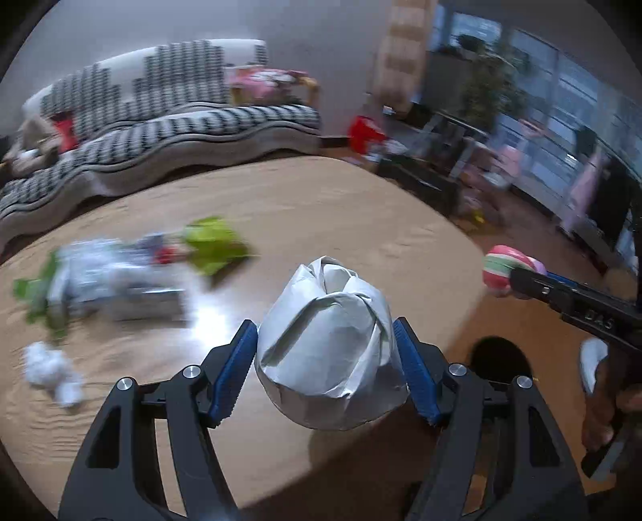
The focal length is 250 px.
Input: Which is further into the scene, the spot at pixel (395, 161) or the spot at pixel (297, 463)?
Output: The spot at pixel (395, 161).
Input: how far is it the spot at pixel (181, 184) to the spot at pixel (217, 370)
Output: Approximately 48.2cm.
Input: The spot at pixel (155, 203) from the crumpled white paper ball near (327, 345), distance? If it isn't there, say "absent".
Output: Approximately 44.1cm.
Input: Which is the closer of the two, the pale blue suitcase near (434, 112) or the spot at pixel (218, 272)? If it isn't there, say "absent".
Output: absent
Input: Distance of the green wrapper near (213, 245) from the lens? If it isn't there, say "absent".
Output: Approximately 25.9cm.
